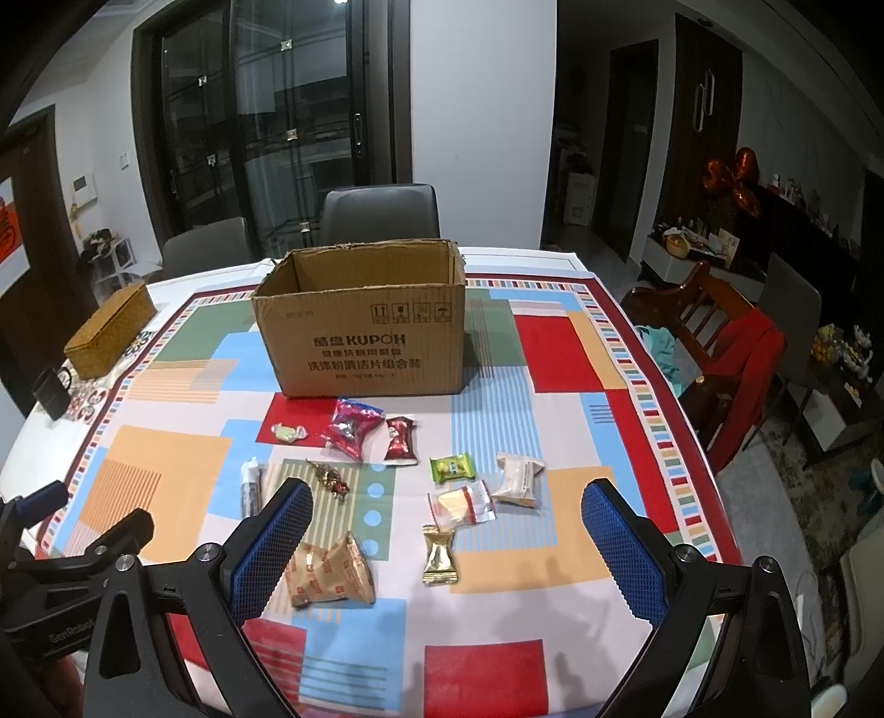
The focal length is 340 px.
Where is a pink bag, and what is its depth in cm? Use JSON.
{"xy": [353, 425], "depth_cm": 35.7}
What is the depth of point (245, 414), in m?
0.395
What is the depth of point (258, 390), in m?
0.427
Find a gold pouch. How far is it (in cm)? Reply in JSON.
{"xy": [440, 555], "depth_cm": 27.1}
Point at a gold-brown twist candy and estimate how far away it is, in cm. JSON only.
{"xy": [331, 478], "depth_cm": 32.0}
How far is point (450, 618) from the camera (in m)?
0.235
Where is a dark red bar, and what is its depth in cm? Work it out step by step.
Location: (400, 438)
Opposite edges: (400, 416), (400, 465)
Size in pixels = 465 − 416 = 49 px
Physical size ≈ 5.4 cm
Distance = focal length × physical size / size in pixels = 340 × 5.4 / 49 = 37.5 cm
